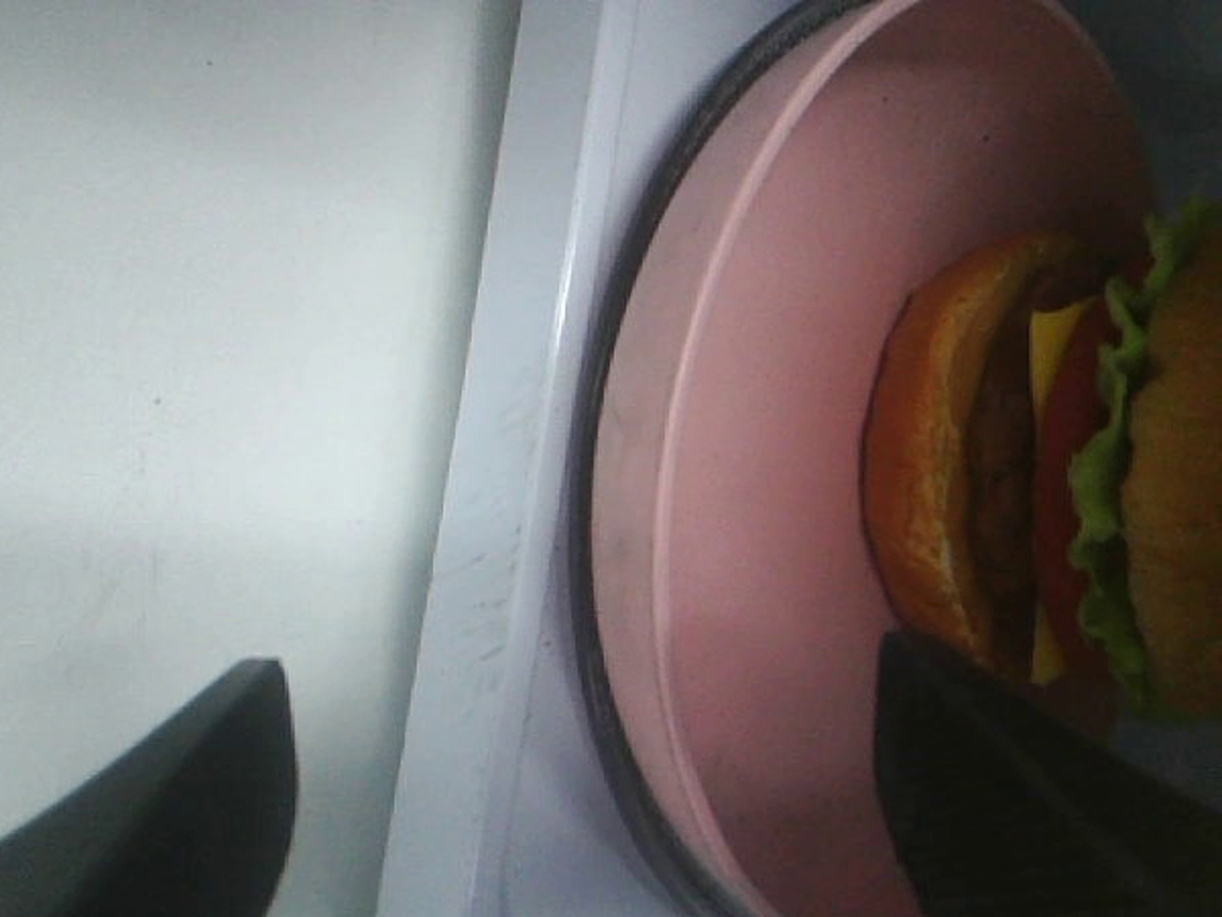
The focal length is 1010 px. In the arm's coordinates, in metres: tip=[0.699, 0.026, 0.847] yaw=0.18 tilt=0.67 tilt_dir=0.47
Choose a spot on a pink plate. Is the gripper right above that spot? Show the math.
Pink plate: pixel (735, 488)
Spot straight below the gripper: (252, 533)
Error right in the picture ≈ 0.099 m
Error up in the picture ≈ 0.001 m
Picture right, in the arm's axes = (cos(yaw), sin(yaw)) = (cos(0.18), sin(0.18)) = (0.984, 0.179)
Picture up, in the arm's axes = (-sin(yaw), cos(yaw)) = (-0.179, 0.984)
Move = error right × picture right + error up × picture up = 0.099 × (0.984, 0.179) + 0.001 × (-0.179, 0.984) = (0.097, 0.019) m
Target = tip + move = (0.699, 0.026) + (0.097, 0.019) = (0.796, 0.045) m
Length of the move = √(0.097² + 0.019²) = 0.099 m
Lined up (within 0.02 m)? 0.099 ≥ 0.02, so no
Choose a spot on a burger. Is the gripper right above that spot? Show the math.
Burger: pixel (1007, 478)
Spot straight below the gripper: (252, 533)
Error right in the picture ≈ 0.148 m
Error up in the picture ≈ 0.005 m
Picture right, in the arm's axes = (cos(yaw), sin(yaw)) = (cos(0.18), sin(0.18)) = (0.984, 0.179)
Picture up, in the arm's axes = (-sin(yaw), cos(yaw)) = (-0.179, 0.984)
Move = error right × picture right + error up × picture up = 0.148 × (0.984, 0.179) + 0.005 × (-0.179, 0.984) = (0.145, 0.031) m
Target = tip + move = (0.699, 0.026) + (0.145, 0.031) = (0.844, 0.057) m
Length of the move = √(0.145² + 0.031²) = 0.148 m
Lined up (within 0.02 m)? 0.148 ≥ 0.02, so no
